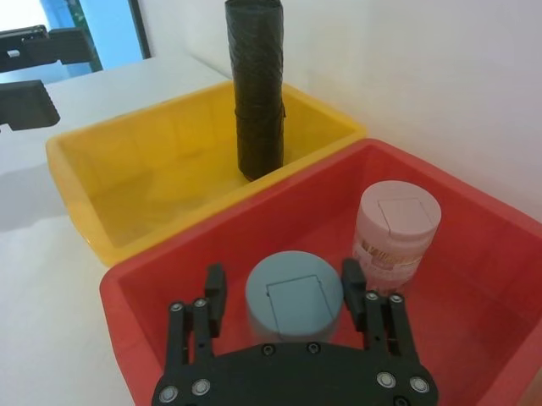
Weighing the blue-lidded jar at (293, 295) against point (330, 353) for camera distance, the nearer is point (330, 353).
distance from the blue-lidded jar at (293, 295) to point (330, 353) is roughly 5.2 cm
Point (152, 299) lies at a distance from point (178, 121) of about 20.5 cm.
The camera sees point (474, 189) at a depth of 23.6 cm.
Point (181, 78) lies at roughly 54.6 cm from the camera.
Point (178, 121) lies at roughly 35.0 cm from the camera.
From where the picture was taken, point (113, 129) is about 31.6 cm away.
